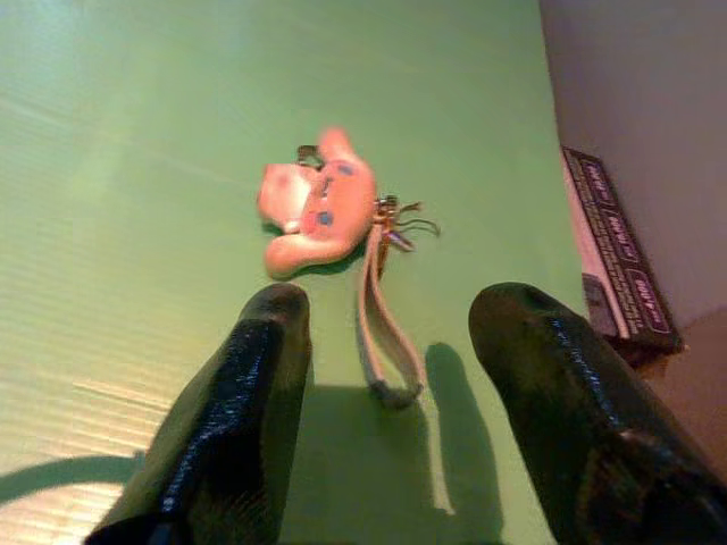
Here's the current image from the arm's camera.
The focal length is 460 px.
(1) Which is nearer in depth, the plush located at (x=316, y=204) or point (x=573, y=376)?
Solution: point (x=573, y=376)
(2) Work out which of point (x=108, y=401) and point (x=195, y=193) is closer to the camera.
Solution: point (x=108, y=401)
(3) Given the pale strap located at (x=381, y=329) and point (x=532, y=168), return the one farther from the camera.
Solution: point (x=532, y=168)
